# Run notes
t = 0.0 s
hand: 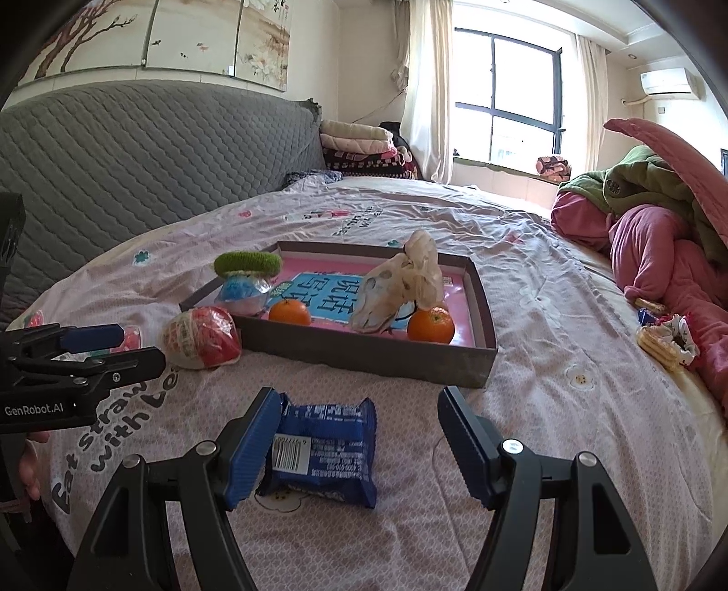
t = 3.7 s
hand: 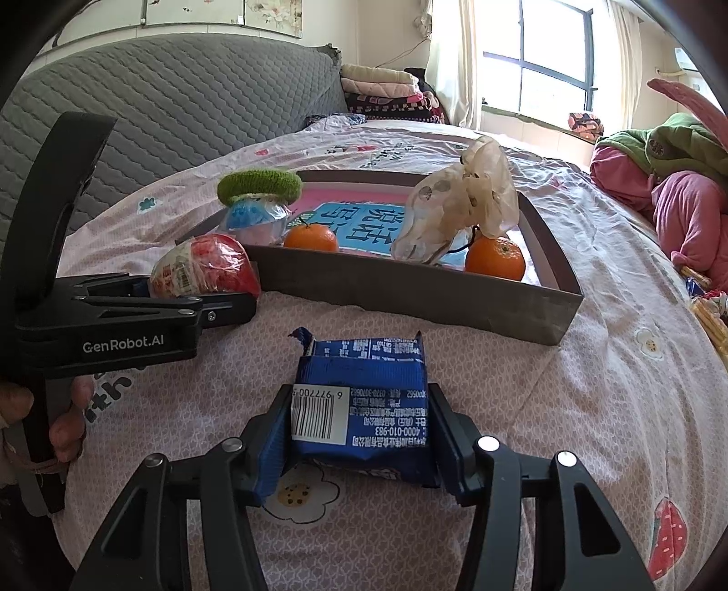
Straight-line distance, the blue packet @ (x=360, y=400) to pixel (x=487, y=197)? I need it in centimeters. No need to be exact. 12
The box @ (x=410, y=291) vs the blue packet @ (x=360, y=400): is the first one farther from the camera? yes
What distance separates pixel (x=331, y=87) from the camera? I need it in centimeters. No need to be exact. 126
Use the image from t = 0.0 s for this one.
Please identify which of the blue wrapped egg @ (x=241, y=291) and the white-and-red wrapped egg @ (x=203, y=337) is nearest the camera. white-and-red wrapped egg
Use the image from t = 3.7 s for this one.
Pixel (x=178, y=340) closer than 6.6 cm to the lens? no
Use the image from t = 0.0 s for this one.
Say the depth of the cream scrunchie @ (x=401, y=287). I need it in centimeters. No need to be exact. 20
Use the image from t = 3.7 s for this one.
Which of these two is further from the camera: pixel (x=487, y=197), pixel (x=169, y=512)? pixel (x=487, y=197)
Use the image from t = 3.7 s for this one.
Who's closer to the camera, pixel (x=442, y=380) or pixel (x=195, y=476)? pixel (x=195, y=476)
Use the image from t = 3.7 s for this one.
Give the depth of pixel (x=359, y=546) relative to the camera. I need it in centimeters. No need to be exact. 8
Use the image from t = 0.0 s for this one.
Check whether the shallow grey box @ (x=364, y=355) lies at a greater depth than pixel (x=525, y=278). no
